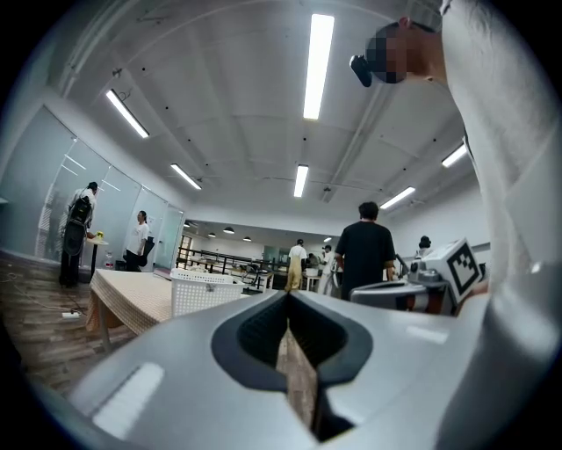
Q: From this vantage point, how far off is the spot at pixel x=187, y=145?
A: The spot at pixel x=187, y=145 sits about 2.84 m away.
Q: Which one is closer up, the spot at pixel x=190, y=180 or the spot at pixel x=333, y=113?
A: The spot at pixel x=333, y=113 is nearer the lens.
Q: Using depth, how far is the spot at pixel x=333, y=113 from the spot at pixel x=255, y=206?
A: 3.59 m
